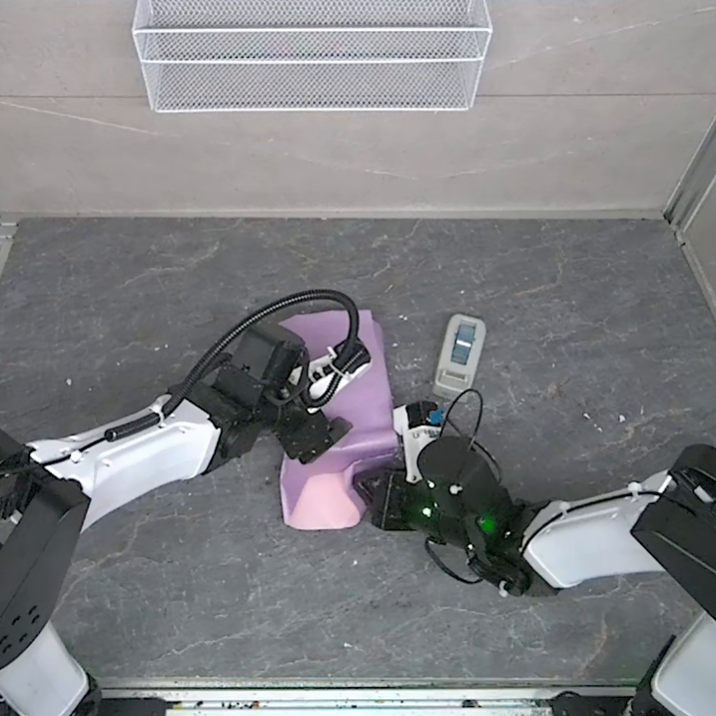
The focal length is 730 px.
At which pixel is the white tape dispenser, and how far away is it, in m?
(459, 357), 1.009 m
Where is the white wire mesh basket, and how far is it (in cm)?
(425, 51), 90.1 cm
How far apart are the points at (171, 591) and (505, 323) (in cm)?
60.4
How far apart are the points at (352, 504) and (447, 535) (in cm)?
16.6
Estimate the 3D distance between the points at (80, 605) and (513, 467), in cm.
55.8
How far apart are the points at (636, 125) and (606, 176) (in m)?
0.103
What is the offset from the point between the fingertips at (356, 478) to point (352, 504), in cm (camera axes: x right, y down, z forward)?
-0.6, 2.9, -1.0
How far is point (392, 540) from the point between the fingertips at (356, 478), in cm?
8.5
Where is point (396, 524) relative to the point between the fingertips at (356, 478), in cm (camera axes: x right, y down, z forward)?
3.8, 2.5, -9.6
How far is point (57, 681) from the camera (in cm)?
61.1
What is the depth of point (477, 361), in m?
1.014
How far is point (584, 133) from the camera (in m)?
1.139
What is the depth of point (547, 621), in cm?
82.9
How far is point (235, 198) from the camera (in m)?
1.236
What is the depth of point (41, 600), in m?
0.478
